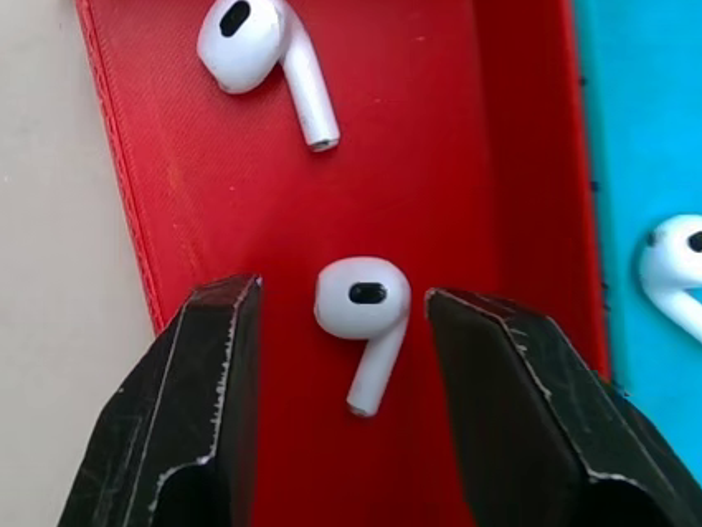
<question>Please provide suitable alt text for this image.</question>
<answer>Black gripper fingers on either side of a white earbud in a red tray.</answer>
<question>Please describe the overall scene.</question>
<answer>A red tray-like container holds two white wireless earbuds, and a pair of worn black gripper fingers extends from the bottom of the view on either side of the lower one. To the right is a bright blue surface with another white earbud, partly cut off by the edge of the image. A plain, pale surface is visible on the left.</answer>
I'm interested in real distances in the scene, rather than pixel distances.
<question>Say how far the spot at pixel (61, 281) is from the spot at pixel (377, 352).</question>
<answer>6.1 centimeters</answer>
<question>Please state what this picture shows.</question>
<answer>The picture shows white wireless earbuds on red and blue surfaces, with two black gripper fingers positioned on either side of one of them.</answer>
